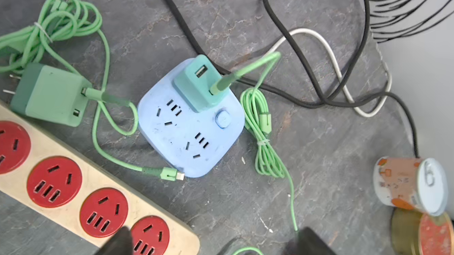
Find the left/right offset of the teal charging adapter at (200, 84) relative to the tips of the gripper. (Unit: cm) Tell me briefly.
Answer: I'd say 1.2 centimeters to the left.
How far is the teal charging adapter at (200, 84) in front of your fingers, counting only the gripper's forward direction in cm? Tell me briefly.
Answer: Close to 11.5 centimeters.
